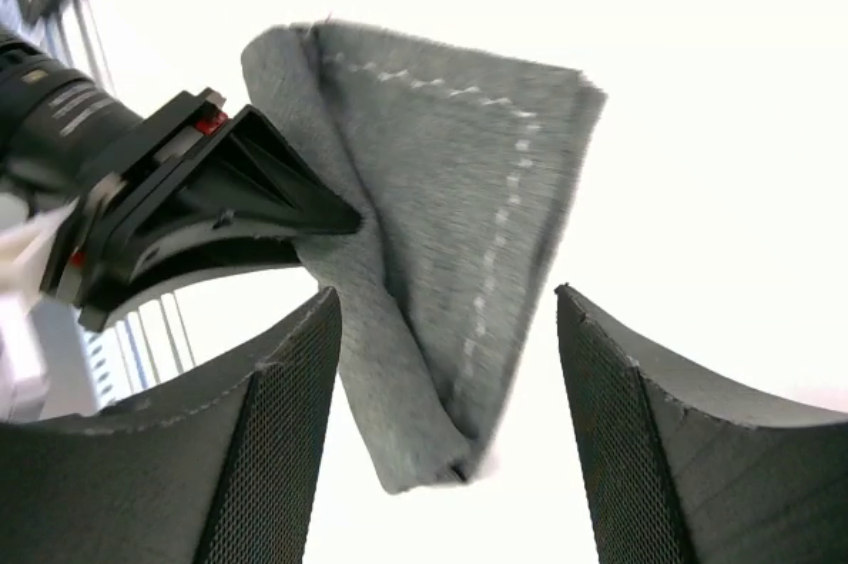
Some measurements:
Is the gripper pointing at the cloth near (453, 147) tightly enough, meaning within 4 cm? (Y/N) N
please estimate depth for the cloth near (453, 147) Around 27.9 cm.
